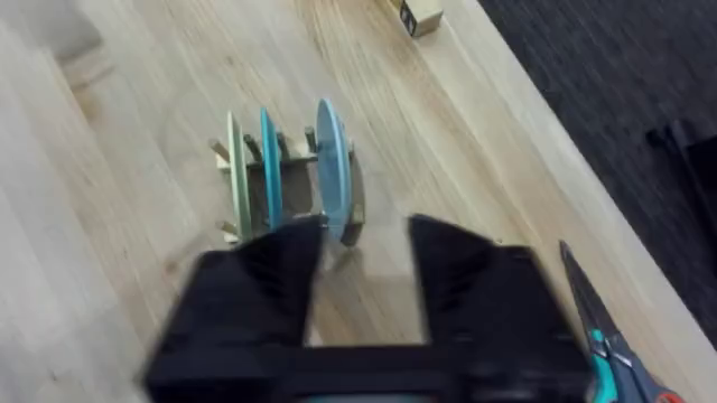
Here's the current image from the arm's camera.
d_depth(pixel (676, 65), the teal plate seen at (270, 168)) (centimetres): 117.2
farther item, pixel (203, 232) vs pixel (681, 171): pixel (681, 171)
pixel (213, 159) distance from lens (centimetres): 39.2
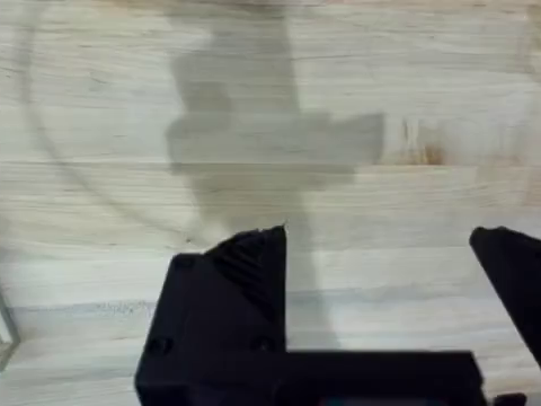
d_depth(pixel (72, 271), pixel (42, 27)) (centimetres): 6.9
farther item, pixel (352, 161) vs pixel (102, 37): pixel (352, 161)
pixel (472, 155) distance from lens (centimetres): 40.9
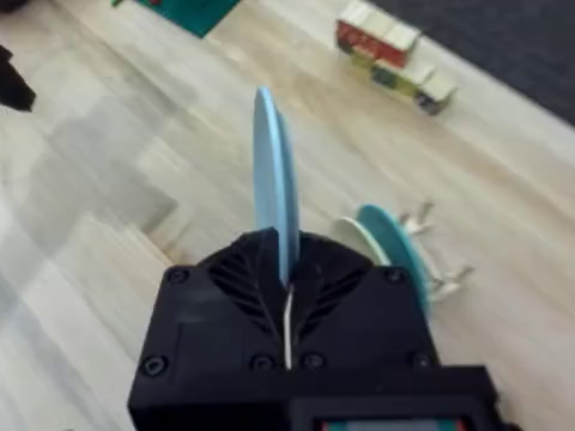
farther item, pixel (289, 80) vs the light blue plate seen at (274, 168): pixel (289, 80)
the table seen at (37, 298) distance from lens (centimetres): 46.5
